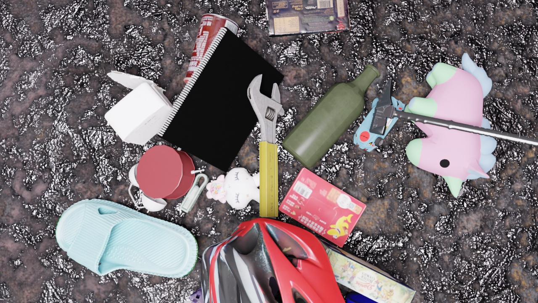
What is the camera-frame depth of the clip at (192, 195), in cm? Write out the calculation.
Edges: (205, 174), (182, 211)
Real size across the view ≈ 7.8 cm
Apparent size = √((205 − 182)² + (211 − 174)²) = 44 px
Focal length ≈ 390 px
Depth = focal length × real size ÷ apparent size = 390 × 7.8 ÷ 44 = 69.1 cm
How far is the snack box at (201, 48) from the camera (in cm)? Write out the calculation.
Edges: (207, 13), (186, 83)
Real size across the view ≈ 12.9 cm
Apparent size = √((207 − 186)² + (83 − 13)²) = 73 px
Depth = focal length × real size ÷ apparent size = 390 × 12.9 ÷ 73 = 68.9 cm
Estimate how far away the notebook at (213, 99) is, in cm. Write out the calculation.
Edges: (251, 48), (187, 153)
Real size across the view ≈ 21.2 cm
Apparent size = √((251 − 187)² + (153 − 48)²) = 123 px
Depth = focal length × real size ÷ apparent size = 390 × 21.2 ÷ 123 = 67.2 cm
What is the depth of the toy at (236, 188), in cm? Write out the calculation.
Edges: (206, 188), (259, 188)
Real size across the view ≈ 9.5 cm
Apparent size = 259 − 206 = 53 px
Depth = focal length × real size ÷ apparent size = 390 × 9.5 ÷ 53 = 69.9 cm
